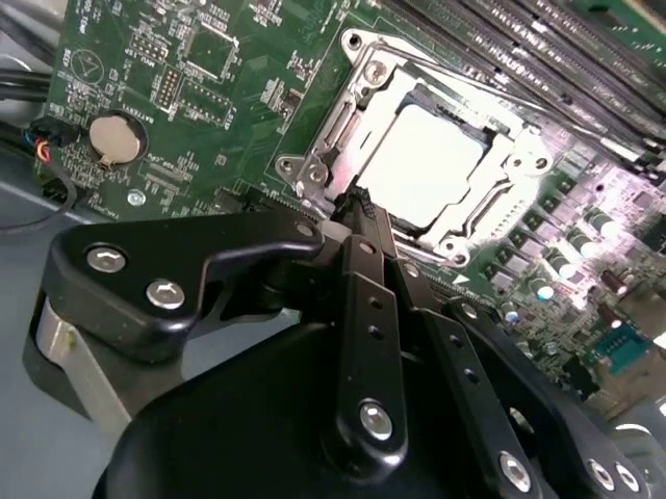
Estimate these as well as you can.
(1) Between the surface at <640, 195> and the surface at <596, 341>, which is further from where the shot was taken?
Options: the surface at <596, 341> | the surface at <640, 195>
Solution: the surface at <596, 341>
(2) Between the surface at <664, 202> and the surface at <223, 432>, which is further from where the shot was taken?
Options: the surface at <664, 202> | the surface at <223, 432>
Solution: the surface at <664, 202>
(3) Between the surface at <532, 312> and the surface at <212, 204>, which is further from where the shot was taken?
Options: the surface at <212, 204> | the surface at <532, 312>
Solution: the surface at <532, 312>
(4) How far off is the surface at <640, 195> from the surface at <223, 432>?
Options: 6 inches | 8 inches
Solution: 8 inches
